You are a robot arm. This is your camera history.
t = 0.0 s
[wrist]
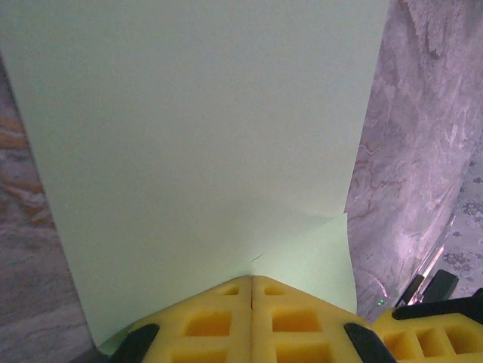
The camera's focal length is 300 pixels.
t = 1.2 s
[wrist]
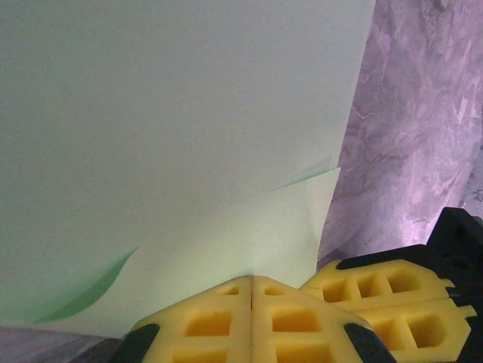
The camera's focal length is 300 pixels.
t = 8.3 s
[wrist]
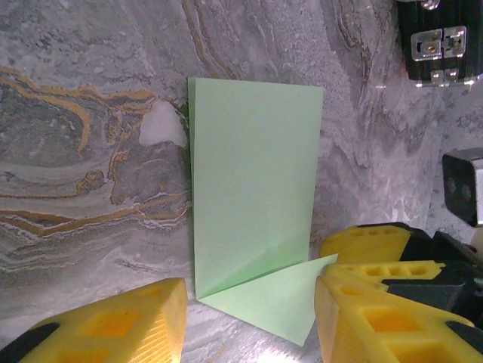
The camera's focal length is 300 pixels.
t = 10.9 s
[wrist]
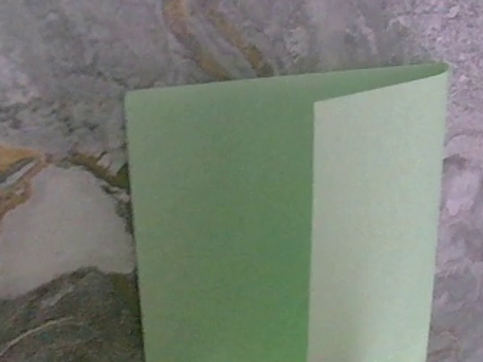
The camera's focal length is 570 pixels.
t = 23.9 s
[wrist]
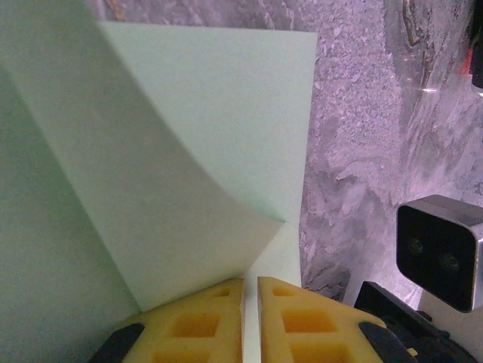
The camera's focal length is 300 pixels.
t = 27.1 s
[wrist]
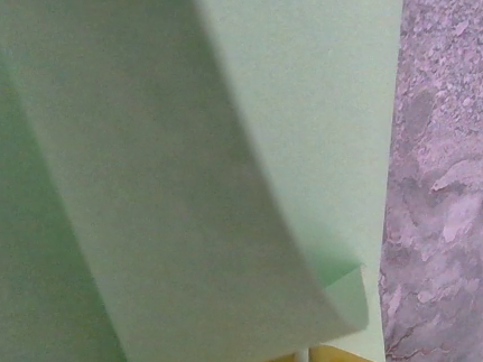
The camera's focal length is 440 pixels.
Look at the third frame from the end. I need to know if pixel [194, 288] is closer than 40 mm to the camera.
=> nope
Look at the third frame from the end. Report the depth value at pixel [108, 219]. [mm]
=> about 87 mm
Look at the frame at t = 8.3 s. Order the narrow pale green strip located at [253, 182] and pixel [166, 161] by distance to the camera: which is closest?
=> pixel [166, 161]
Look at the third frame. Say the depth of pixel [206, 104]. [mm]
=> about 129 mm
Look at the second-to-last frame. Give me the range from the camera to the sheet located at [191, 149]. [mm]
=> about 65 mm
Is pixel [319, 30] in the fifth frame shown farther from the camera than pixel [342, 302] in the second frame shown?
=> nope
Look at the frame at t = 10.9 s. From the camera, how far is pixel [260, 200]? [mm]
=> about 86 mm
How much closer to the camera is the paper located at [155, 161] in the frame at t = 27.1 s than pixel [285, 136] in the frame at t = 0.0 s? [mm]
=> 26 mm
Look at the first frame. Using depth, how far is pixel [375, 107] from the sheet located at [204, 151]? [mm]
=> about 89 mm
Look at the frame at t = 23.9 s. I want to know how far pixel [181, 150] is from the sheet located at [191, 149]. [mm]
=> about 3 mm
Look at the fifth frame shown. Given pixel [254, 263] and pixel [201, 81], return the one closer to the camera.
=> pixel [201, 81]
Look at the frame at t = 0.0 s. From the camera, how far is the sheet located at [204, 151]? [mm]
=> about 64 mm
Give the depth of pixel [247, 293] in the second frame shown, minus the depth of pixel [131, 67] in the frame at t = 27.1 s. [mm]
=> 25 mm
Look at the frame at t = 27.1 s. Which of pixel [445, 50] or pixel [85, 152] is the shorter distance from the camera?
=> pixel [85, 152]
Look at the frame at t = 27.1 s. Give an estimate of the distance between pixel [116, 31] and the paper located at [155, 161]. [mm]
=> about 15 mm
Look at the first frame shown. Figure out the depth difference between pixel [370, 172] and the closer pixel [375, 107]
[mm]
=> about 21 mm
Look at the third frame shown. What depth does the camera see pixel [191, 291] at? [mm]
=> about 141 mm
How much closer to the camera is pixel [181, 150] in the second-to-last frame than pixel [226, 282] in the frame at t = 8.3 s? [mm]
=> 94 mm
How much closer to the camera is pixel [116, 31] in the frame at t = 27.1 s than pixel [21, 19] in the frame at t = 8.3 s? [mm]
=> 28 mm
